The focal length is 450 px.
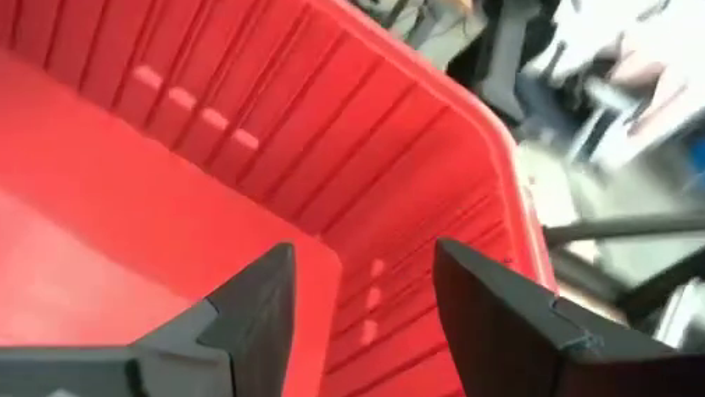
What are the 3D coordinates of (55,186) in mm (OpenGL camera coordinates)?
(-222, 9, -323)

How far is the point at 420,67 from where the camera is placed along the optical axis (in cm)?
33.6

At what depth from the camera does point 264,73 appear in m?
0.347

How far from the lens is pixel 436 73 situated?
34.4 cm

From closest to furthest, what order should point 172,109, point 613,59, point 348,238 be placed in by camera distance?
point 172,109 → point 348,238 → point 613,59

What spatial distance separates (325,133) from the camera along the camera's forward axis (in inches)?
14.66

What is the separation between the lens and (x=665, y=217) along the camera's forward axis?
0.594 meters

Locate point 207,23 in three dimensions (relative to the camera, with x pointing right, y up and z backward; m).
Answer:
(-0.109, 0.131, -0.328)

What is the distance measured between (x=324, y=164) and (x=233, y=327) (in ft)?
1.087

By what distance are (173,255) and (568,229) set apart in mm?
505

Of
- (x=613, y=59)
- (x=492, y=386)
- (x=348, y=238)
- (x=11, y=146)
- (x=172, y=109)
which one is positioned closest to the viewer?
(x=492, y=386)

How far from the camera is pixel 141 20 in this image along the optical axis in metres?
0.332

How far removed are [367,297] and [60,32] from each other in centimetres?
32.9

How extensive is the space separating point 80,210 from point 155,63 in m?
0.129

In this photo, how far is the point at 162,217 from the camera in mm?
362

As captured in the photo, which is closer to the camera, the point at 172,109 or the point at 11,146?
the point at 11,146

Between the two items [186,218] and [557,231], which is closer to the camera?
[186,218]

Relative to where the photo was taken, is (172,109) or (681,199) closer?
(172,109)

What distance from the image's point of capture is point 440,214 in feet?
1.164

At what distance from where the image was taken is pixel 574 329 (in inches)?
2.59

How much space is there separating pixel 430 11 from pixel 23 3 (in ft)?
5.325

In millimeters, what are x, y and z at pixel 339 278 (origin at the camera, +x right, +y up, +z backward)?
(-13, -77, -438)

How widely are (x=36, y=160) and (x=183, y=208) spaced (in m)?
0.114
